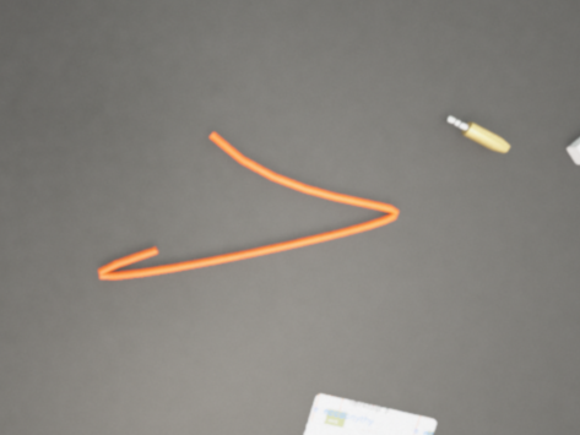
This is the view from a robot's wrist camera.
* **the plug at pixel x=480, y=135 camera distance:** 0.290 meters
* **deeper object, the spot at x=249, y=387 vs the spot at x=20, y=48:** The spot at x=249, y=387
* **the spot at x=305, y=402 distance from viewpoint:** 0.296 meters
* **camera-nearest of the spot at x=92, y=39 and the spot at x=549, y=33:** The spot at x=92, y=39
